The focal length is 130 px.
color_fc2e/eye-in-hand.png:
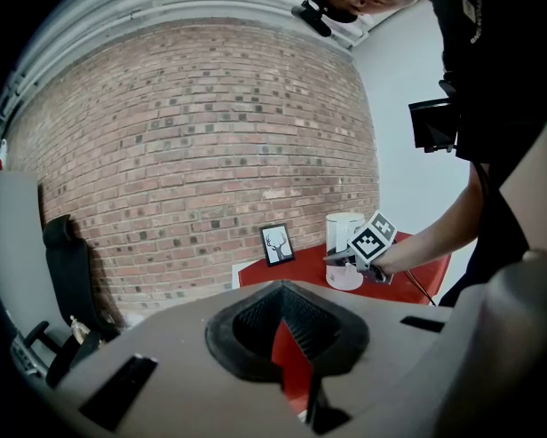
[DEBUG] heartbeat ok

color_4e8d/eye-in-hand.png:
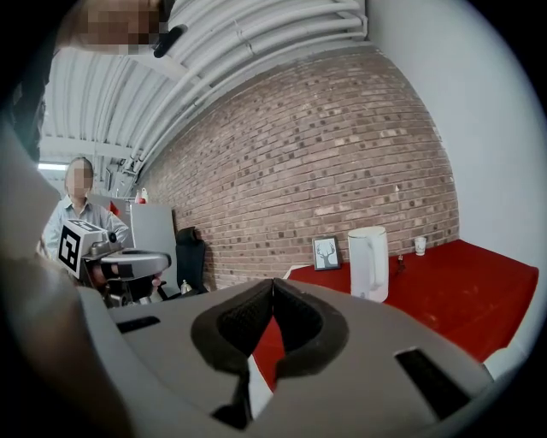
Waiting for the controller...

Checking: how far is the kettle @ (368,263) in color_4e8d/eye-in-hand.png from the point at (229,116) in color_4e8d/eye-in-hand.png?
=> The distance separating the kettle @ (368,263) in color_4e8d/eye-in-hand.png and the point at (229,116) in color_4e8d/eye-in-hand.png is roughly 1.489 meters.
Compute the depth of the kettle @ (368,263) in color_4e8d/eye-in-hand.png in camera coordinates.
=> From where the picture was taken, the kettle @ (368,263) in color_4e8d/eye-in-hand.png is about 0.336 meters away.
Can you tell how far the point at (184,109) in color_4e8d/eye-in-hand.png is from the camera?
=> The photo places the point at (184,109) in color_4e8d/eye-in-hand.png at a depth of 1.057 meters.
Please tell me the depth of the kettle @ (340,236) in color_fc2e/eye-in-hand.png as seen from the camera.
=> The distance from the camera to the kettle @ (340,236) in color_fc2e/eye-in-hand.png comes out to 0.344 meters.
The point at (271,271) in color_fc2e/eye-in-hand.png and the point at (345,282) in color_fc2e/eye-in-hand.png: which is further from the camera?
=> Ranking the point at (271,271) in color_fc2e/eye-in-hand.png and the point at (345,282) in color_fc2e/eye-in-hand.png by depth, the farther comes out as the point at (271,271) in color_fc2e/eye-in-hand.png.
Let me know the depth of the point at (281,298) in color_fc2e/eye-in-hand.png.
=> From where the picture was taken, the point at (281,298) in color_fc2e/eye-in-hand.png is about 0.097 meters away.
